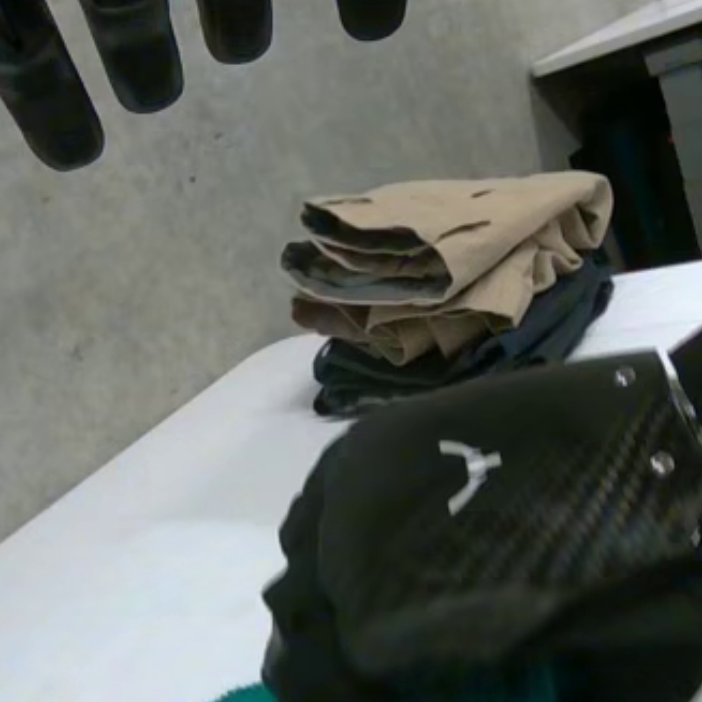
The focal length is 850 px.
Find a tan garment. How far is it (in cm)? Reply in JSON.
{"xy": [396, 278], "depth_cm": 60.2}
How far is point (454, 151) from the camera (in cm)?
144.2
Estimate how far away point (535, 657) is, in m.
0.18
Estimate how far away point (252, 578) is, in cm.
49.4
